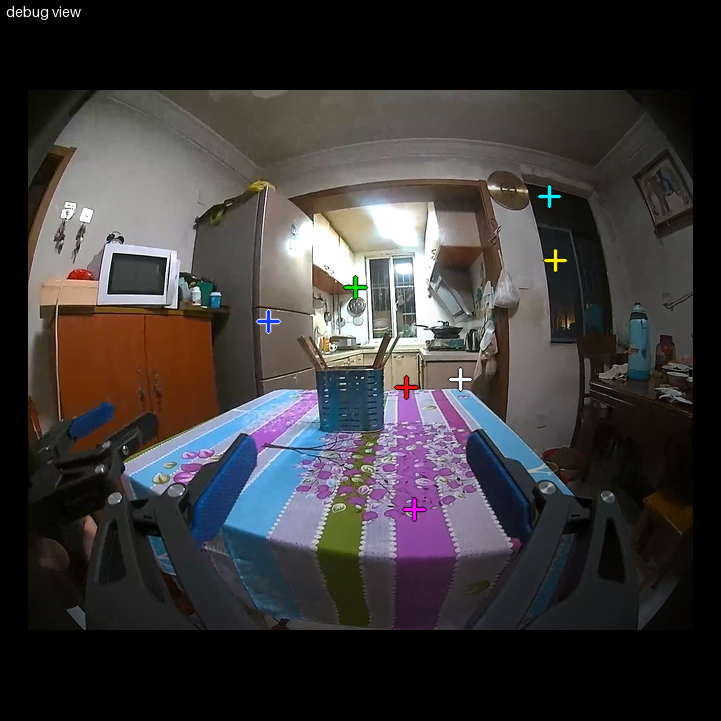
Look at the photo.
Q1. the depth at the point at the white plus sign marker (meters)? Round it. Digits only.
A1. 1.9

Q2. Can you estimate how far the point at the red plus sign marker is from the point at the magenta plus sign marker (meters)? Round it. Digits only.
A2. 3.2

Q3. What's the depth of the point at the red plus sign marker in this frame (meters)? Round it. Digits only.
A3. 3.4

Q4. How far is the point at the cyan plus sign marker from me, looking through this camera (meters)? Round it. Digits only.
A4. 1.4

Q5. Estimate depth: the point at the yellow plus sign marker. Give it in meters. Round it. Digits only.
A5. 1.4

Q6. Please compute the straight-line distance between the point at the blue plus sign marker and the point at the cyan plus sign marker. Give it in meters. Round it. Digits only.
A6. 2.4

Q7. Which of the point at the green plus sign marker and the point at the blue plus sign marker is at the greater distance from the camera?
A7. point at the green plus sign marker

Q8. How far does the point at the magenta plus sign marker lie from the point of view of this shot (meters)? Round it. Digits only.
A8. 0.3

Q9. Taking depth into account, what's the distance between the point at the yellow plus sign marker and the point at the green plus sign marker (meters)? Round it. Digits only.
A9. 2.9

